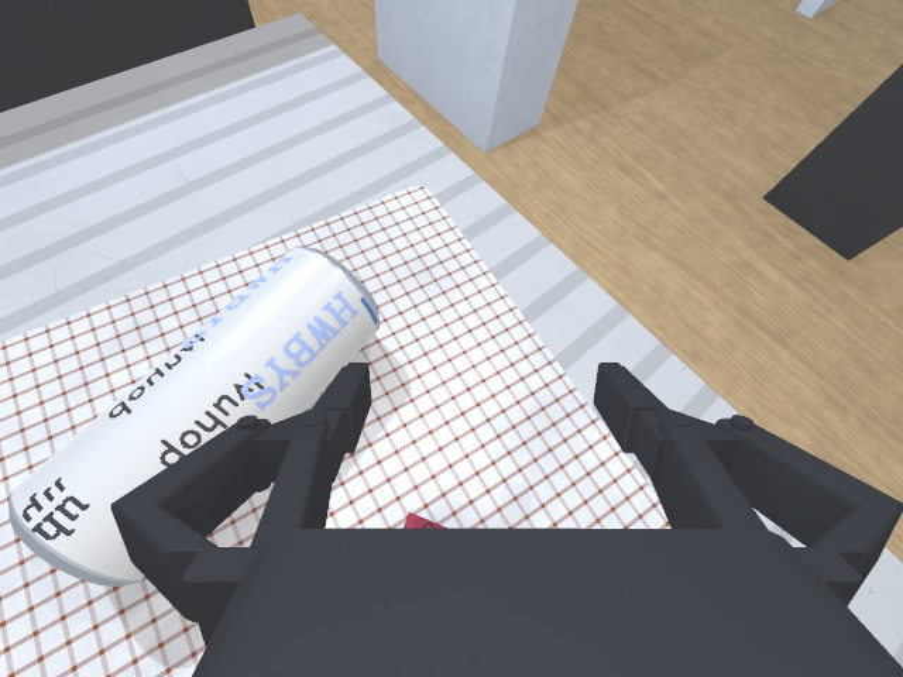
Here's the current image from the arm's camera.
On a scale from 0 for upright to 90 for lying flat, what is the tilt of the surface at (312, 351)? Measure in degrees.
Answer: 39
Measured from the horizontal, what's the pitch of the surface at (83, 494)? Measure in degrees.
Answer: 8
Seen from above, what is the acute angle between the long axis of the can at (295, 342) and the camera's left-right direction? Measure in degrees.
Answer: 54
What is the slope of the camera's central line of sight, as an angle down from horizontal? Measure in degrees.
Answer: 64
